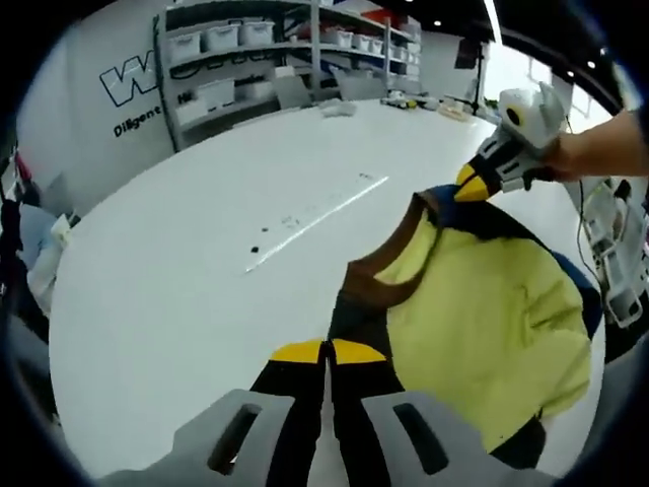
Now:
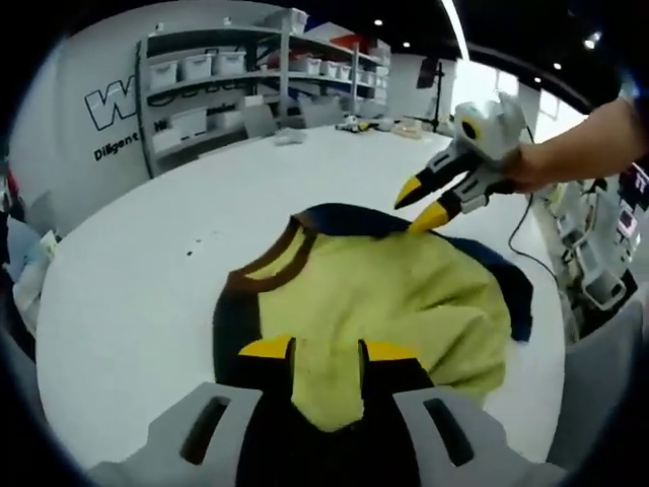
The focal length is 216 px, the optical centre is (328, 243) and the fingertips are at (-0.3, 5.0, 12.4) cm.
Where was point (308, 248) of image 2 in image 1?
[436, 244]
